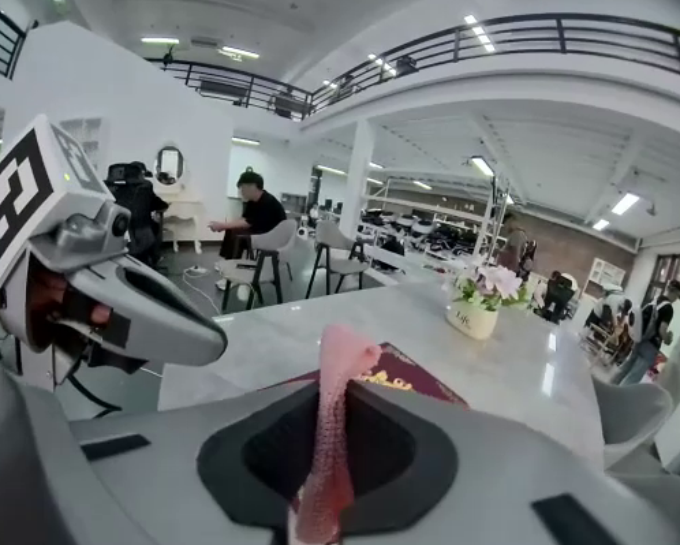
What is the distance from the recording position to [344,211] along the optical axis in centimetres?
341.5

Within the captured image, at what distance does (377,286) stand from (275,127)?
417.6 centimetres

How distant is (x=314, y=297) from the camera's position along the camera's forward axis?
2.161m

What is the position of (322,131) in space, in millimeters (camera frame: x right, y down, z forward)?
(-342, -2931, 3822)

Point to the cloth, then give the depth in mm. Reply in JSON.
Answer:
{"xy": [332, 424], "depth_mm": 84}

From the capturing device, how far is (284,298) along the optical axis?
6.612 ft

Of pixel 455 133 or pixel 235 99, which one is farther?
pixel 235 99

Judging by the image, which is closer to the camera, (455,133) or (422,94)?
(422,94)

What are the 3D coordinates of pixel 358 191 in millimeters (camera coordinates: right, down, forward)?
(297, -1291, 3181)

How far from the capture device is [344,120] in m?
3.242

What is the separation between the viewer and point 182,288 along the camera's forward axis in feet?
5.659

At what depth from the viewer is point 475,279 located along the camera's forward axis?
0.428 metres

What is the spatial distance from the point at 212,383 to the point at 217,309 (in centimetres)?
162.9

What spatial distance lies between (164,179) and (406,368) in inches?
144.78

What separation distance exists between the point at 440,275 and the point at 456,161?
3.280 metres

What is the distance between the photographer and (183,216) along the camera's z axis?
2493 mm

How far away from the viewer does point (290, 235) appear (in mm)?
1427

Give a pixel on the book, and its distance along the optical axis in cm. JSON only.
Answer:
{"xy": [413, 376], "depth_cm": 25.0}

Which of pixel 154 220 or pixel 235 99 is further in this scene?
pixel 235 99
